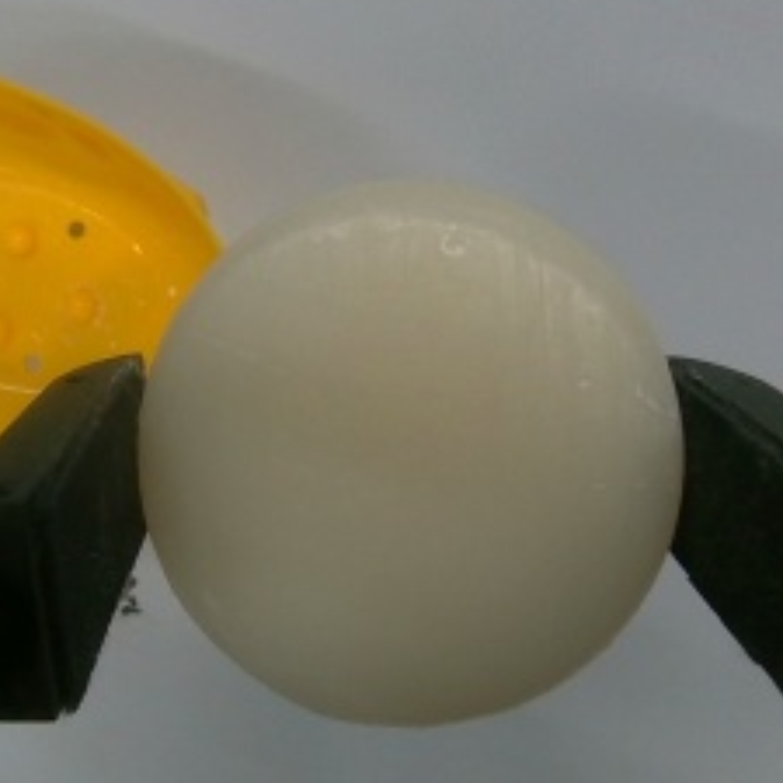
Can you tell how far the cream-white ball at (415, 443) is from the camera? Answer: 7.4 cm
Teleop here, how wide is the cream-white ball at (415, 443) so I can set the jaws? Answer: 5.7 cm
